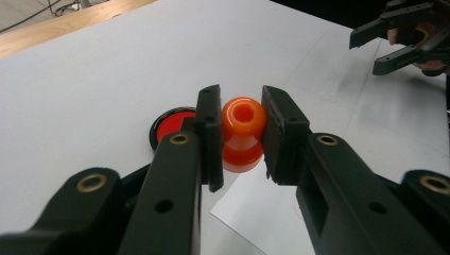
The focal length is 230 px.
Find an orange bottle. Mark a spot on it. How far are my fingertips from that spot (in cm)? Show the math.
Where the fingertips would meet: at (235, 117), depth ≈ 10.8 cm
Orange bottle: at (242, 112), depth ≈ 10.1 cm
Ahead = object depth - fingertip depth = 10.1 - 10.8 = -0.7 cm
Right of the fingertips ≈ 0.3 cm
Down from the fingertips ≈ -0.2 cm
Total distance = √(ahead² + right² + down²) = √((-0.7)² + 0.3² + (-0.2)²) = 0.8 cm
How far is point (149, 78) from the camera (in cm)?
28.4
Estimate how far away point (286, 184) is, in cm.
8.9
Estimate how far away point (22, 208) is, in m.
0.170
